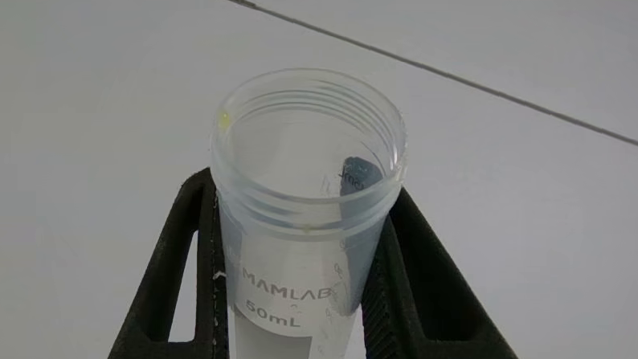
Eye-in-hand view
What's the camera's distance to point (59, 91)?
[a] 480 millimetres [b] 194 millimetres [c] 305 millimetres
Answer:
c
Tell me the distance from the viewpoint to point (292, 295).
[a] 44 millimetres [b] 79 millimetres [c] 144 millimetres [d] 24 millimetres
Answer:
c
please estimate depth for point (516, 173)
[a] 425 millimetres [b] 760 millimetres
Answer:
a
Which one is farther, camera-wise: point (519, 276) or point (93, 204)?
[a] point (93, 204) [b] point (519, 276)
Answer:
b
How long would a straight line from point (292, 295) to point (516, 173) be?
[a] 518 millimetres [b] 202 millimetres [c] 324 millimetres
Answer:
c
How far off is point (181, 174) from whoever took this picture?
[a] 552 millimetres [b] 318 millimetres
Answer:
b
